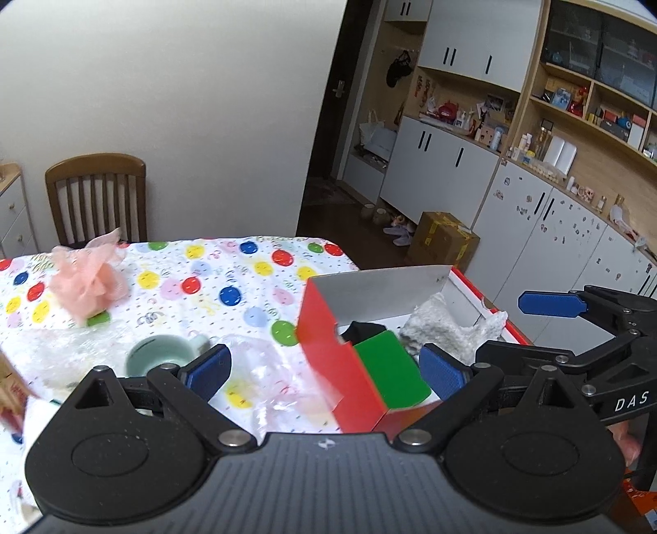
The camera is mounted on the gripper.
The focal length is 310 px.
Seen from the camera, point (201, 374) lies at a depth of 0.11 m.
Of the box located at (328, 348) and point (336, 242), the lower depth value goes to the box located at (328, 348).
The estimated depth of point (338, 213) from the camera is 2.65 m.
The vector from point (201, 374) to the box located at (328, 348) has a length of 0.26 m.
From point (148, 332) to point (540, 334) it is 1.95 m.
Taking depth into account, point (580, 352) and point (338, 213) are 2.16 m apart.
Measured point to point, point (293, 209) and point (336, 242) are 0.81 m apart.
